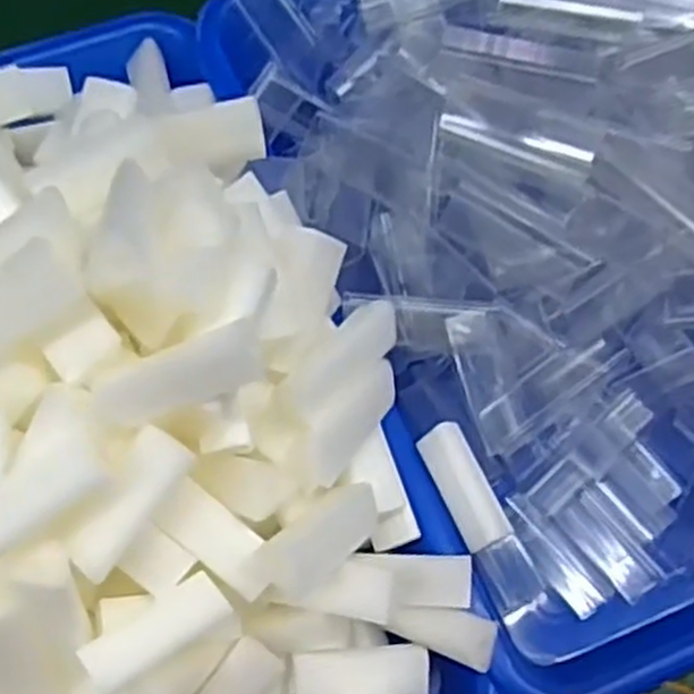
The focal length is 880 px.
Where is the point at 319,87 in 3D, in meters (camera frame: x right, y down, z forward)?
(-0.011, -0.099, 0.387)

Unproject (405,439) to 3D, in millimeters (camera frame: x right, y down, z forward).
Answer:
(21, 36, 321)

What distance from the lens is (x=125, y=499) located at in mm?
248

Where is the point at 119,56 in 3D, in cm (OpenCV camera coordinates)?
(-9.7, -11.8, 41.1)

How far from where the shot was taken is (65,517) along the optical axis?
0.244m

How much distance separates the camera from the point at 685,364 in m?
0.337

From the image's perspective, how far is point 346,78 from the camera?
38.6cm

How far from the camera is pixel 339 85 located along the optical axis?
385 millimetres

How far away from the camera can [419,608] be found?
0.283m

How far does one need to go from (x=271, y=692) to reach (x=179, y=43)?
272 millimetres

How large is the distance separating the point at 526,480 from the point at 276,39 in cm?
21.1

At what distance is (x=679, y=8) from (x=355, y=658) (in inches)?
10.73

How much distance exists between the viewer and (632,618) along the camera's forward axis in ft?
1.059

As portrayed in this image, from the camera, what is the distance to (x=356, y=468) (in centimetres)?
29.4

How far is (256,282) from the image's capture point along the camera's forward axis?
25.5 centimetres
